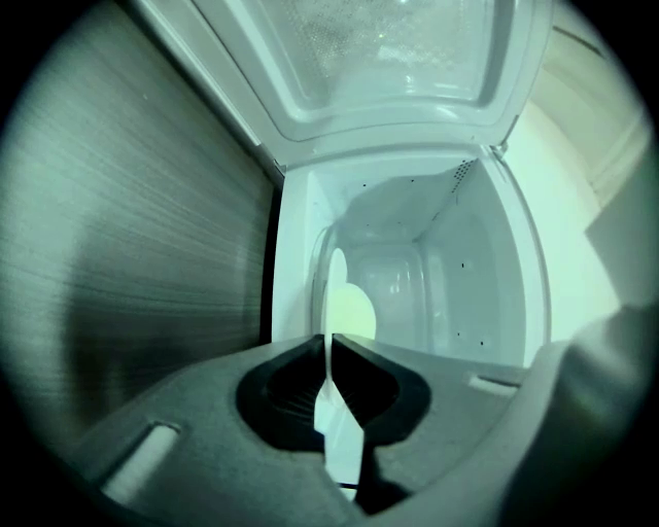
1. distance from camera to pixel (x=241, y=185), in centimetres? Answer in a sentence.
I'd estimate 11 cm.
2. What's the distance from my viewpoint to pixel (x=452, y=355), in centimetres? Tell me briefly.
About 21 cm from the camera.
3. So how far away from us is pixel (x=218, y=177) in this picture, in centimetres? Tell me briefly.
9 cm, roughly.
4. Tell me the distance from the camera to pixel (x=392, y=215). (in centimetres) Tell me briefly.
Approximately 27 cm.
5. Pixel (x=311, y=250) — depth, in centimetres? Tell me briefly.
Maybe 13 cm.
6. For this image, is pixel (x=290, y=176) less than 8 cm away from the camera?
No.
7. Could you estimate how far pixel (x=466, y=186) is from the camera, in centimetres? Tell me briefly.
About 13 cm.
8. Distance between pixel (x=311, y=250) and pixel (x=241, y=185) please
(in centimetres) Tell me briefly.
Somewhere around 8 cm.
